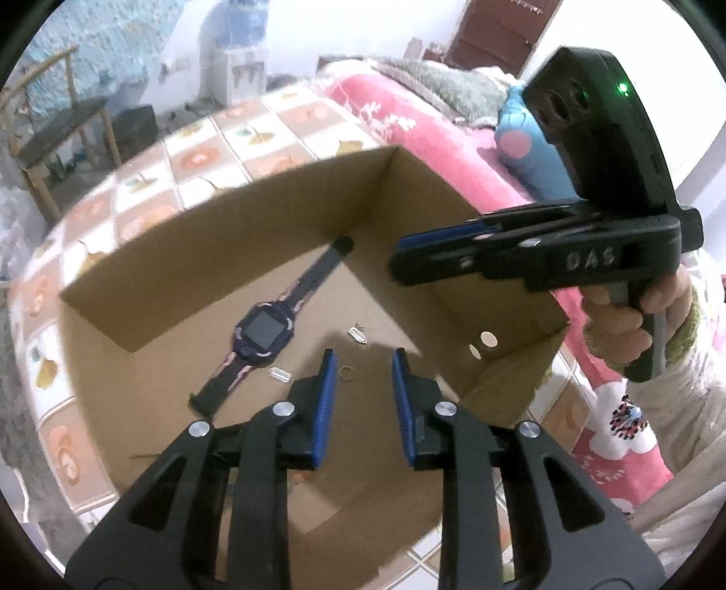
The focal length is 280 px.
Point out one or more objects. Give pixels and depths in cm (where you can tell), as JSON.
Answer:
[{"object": "pink blanket", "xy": [409, 118], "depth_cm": 43.3}, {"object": "dark blue smartwatch", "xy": [263, 334], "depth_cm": 21.4}, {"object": "thin ring", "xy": [347, 373]}, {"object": "open cardboard box", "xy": [409, 195], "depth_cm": 25.2}, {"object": "silvery clip", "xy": [357, 336], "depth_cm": 24.9}]

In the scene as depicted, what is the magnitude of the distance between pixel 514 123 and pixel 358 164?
365 millimetres

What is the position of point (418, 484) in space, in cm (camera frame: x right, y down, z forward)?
(3.4, 12.6, 14.4)

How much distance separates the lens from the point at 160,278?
6.29 inches

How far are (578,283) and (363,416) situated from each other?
19.2cm

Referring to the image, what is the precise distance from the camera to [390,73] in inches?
19.98

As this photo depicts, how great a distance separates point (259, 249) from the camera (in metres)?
0.222

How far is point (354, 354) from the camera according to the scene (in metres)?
0.241

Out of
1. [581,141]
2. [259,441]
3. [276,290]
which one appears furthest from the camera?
[276,290]

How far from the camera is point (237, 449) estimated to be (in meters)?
0.061

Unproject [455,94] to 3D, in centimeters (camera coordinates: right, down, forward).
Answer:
(20.0, -43.1, 48.4)

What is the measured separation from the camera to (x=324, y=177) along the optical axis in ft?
0.678

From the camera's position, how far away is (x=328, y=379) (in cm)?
9.7

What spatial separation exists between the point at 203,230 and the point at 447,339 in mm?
240

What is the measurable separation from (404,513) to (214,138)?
0.502m

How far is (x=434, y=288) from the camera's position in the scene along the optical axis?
29.0 cm

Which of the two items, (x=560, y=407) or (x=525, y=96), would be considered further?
(x=560, y=407)
